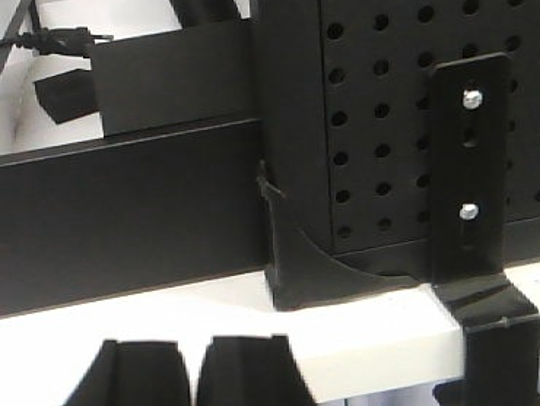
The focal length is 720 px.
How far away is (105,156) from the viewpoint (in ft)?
0.94

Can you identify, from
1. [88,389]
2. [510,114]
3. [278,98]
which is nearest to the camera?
[88,389]

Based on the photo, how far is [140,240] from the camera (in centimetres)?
30.5

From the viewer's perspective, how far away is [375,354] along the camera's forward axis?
0.29 metres

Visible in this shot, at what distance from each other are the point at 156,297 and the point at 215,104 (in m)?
0.09

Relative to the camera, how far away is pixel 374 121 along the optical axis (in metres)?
0.27

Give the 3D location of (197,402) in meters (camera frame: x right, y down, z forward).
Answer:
(-0.009, 0.026, 0.093)

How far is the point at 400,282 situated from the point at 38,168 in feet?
0.50

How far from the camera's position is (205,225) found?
1.011ft

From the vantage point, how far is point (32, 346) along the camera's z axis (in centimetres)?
29.3

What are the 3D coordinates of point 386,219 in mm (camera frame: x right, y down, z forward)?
(45, 7, 291)

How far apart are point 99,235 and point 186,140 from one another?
56mm

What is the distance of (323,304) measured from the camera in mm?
300

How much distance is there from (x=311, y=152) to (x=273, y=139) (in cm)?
1.5

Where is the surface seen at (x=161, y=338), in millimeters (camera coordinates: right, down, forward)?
(-45, 56, 292)

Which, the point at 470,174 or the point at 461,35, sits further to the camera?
the point at 470,174

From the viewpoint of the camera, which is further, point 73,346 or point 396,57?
point 73,346

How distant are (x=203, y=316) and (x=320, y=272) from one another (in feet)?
0.17

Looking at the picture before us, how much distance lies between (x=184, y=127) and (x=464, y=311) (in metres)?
0.13

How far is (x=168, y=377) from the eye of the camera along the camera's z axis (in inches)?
3.84

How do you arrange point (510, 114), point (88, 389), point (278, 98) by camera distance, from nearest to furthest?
point (88, 389), point (278, 98), point (510, 114)

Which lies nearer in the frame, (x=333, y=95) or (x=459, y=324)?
(x=333, y=95)

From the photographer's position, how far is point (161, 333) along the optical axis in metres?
0.29
